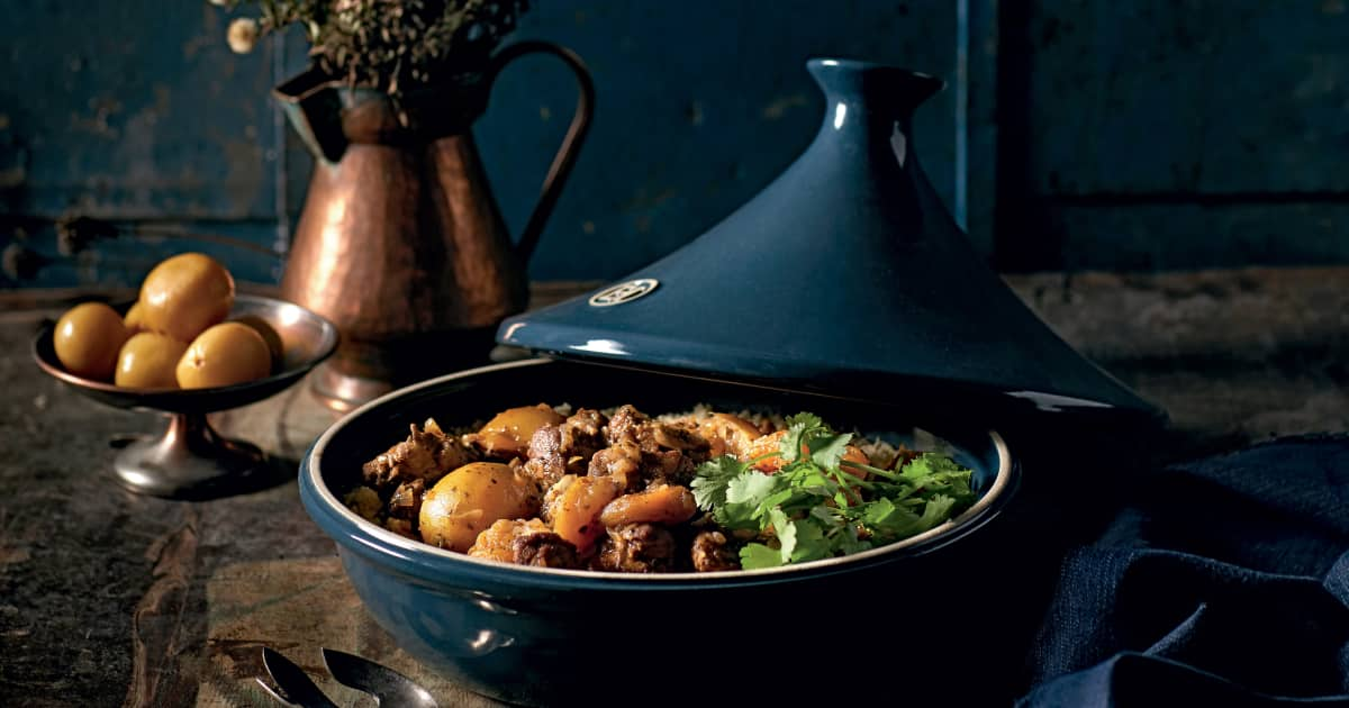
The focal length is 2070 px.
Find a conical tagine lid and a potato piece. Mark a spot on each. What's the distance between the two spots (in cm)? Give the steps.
Conical tagine lid: pixel (832, 281), depth: about 86.2 cm
Potato piece: pixel (474, 504), depth: about 80.3 cm
Gap in the image plane: about 16.9 cm
Depth gap = 86.2 - 80.3 = 5.9 cm
Total distance = sqrt(gap in the image plane^2 + depth gap^2) = sqrt(16.9^2 + 5.9^2) = 17.9 cm
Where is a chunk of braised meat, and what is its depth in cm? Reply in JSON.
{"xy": [417, 459], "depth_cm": 84.3}
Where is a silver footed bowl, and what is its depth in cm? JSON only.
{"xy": [189, 409], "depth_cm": 101.0}
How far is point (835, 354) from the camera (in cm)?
82.2
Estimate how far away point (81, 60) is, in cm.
150.7
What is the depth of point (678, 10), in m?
1.507
